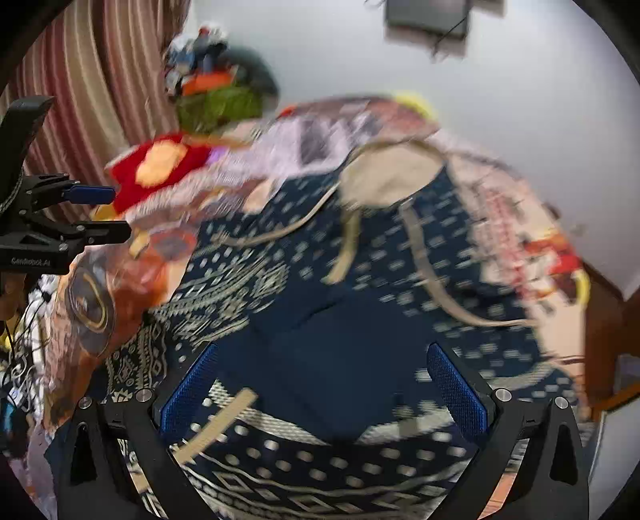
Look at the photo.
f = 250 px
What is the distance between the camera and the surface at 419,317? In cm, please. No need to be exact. About 23 cm.
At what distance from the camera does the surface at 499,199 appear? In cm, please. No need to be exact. About 33 cm.
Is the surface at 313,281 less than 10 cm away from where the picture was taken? No.
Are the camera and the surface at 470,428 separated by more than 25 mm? Yes.
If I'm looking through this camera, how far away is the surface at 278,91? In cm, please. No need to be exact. About 131 cm.
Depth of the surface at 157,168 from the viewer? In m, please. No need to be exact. About 0.46 m.
